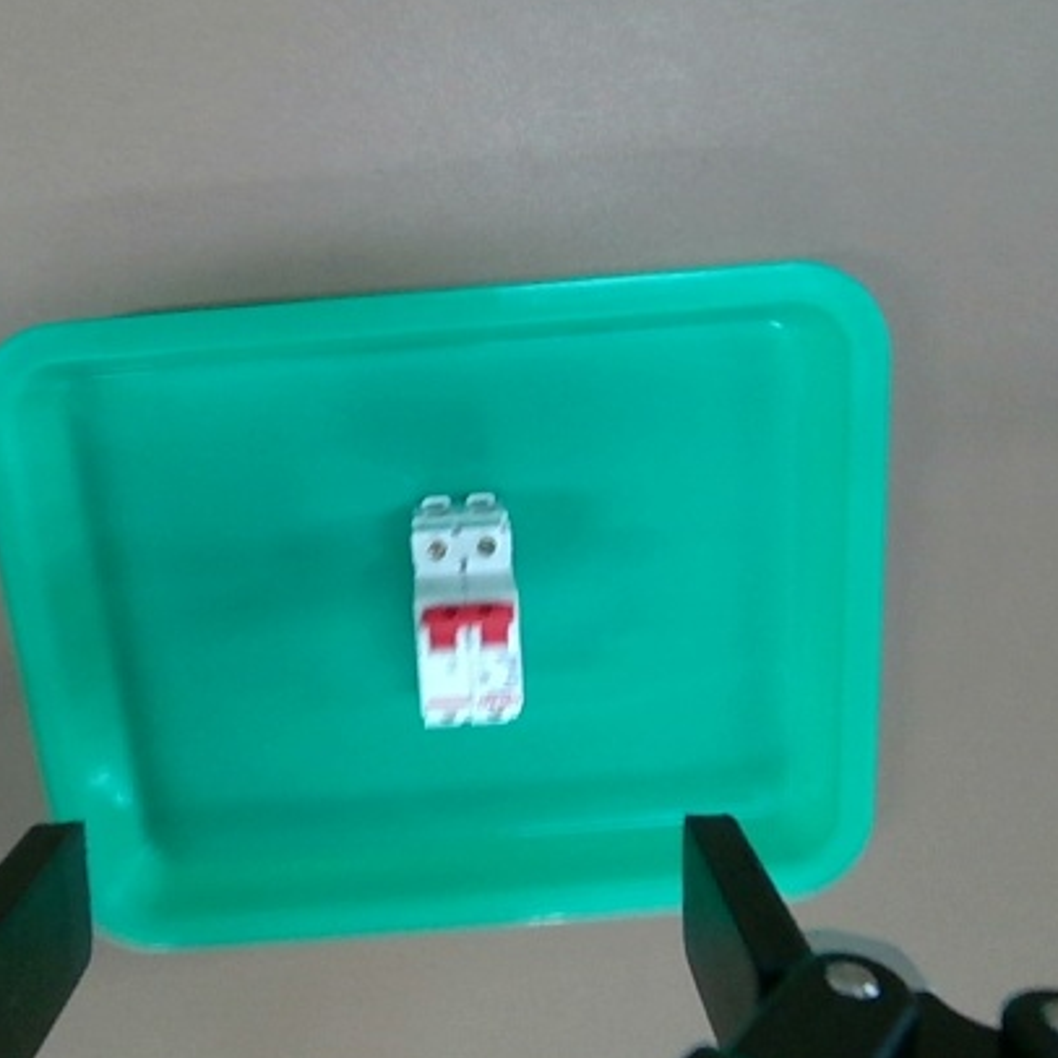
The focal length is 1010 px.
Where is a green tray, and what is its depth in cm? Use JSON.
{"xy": [204, 478], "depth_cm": 39.3}
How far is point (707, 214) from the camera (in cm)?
36.9
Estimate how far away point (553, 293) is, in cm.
35.6
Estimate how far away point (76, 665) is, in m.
0.399
